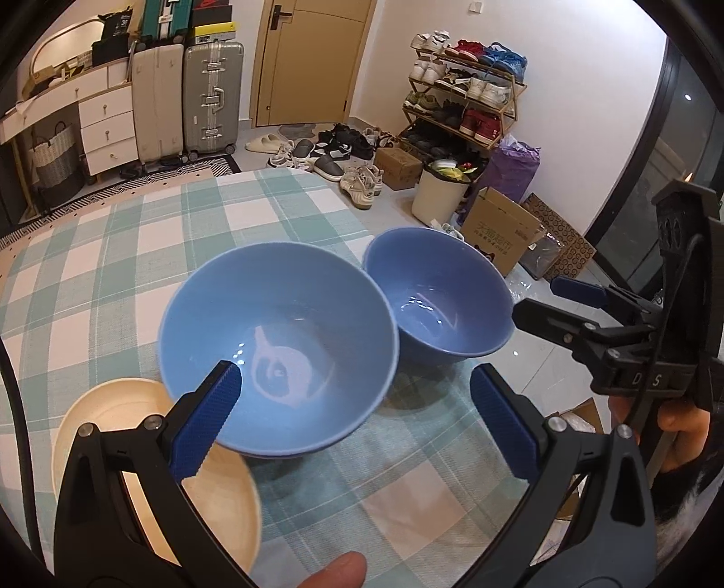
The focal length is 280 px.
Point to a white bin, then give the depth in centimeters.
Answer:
[439,195], 151.4 centimeters

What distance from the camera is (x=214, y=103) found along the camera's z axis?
151.4 centimetres

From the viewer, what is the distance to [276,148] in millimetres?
1997

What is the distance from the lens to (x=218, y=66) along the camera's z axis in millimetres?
1305

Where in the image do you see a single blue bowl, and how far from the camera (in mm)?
[437, 299], 406 mm

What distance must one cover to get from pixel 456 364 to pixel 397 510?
8.72 inches

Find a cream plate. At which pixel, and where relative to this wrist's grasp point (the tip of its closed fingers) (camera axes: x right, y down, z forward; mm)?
[219,494], offset (-130, 170, 52)

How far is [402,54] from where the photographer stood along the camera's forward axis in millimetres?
2064

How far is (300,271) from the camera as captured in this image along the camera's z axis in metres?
0.294

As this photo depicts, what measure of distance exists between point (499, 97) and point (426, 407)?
1841mm

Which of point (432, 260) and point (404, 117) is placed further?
point (404, 117)

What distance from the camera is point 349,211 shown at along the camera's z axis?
1.899 feet

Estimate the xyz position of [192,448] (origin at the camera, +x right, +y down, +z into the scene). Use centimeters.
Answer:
(-5.4, 5.6, 6.8)

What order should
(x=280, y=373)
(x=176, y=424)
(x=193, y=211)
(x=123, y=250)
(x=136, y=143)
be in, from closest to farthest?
1. (x=176, y=424)
2. (x=280, y=373)
3. (x=123, y=250)
4. (x=193, y=211)
5. (x=136, y=143)

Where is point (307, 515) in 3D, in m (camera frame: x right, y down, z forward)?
(-0.048, 0.238, 0.202)

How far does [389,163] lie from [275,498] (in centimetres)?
202.0

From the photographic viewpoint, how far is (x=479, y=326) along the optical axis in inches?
13.74

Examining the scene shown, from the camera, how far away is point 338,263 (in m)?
0.280

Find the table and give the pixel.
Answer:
(113, 253)

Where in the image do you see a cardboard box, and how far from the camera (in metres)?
(498, 235), 1.380 metres

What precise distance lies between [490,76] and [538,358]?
6.014ft

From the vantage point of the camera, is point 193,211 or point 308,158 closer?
point 193,211
